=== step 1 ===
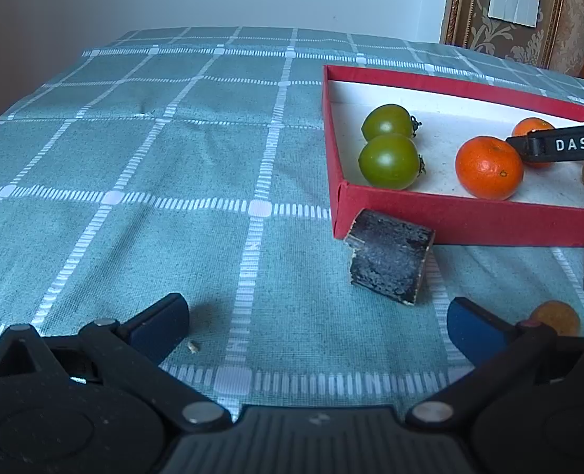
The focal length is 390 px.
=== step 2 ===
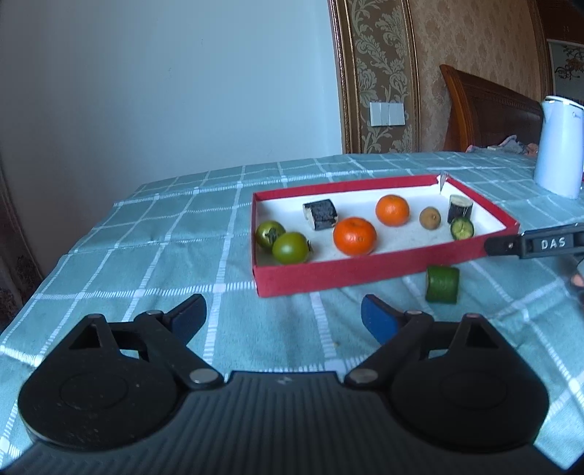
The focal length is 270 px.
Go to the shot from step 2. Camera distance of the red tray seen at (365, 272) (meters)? 0.231
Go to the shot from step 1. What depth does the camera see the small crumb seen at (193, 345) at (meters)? 0.149
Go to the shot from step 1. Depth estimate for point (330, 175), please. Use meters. 0.207
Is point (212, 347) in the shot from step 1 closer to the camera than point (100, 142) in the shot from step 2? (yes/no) yes
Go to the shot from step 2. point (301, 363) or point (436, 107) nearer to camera point (301, 363)
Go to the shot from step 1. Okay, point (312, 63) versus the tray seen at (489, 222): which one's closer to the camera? tray seen at (489, 222)
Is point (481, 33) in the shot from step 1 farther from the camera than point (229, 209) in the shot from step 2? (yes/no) yes
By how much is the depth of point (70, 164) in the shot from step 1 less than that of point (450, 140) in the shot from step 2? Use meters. 0.840
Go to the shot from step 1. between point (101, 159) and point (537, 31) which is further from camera point (537, 31)
